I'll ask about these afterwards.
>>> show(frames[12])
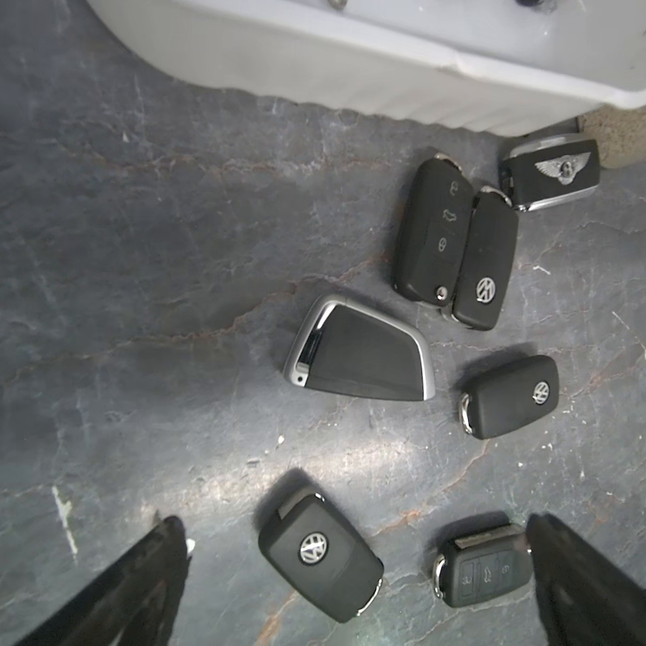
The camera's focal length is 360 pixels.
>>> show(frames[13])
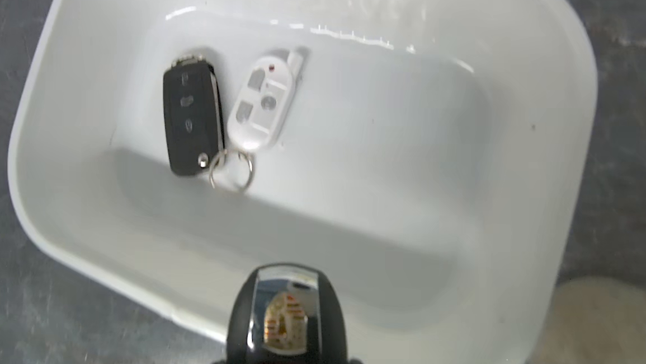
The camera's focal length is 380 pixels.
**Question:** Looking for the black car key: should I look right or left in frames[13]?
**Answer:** Left

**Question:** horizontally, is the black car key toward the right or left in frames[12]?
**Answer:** Right

